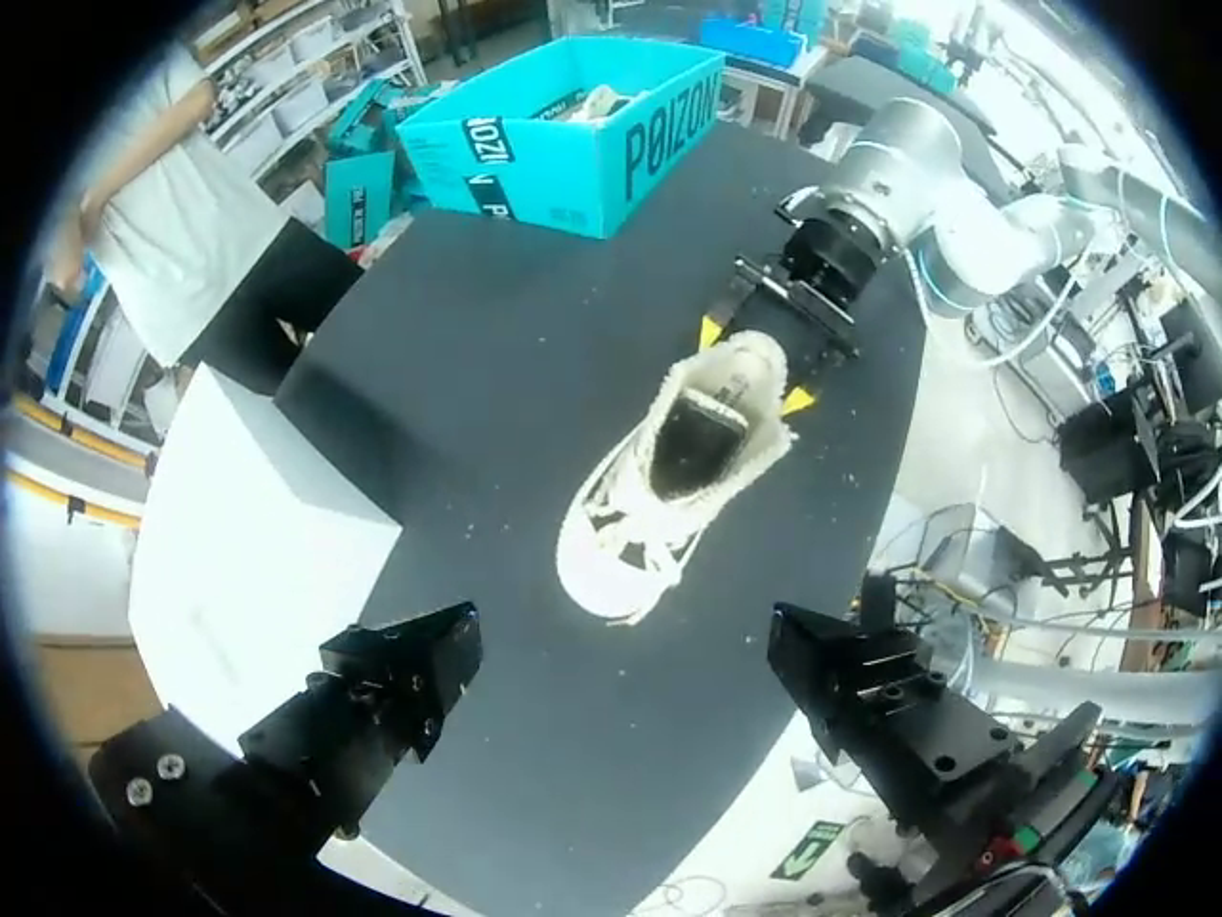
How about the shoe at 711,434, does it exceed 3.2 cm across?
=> Yes
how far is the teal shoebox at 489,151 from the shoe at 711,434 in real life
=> Roughly 382 mm in a straight line.
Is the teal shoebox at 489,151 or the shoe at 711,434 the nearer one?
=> It looks like the shoe is nearer.
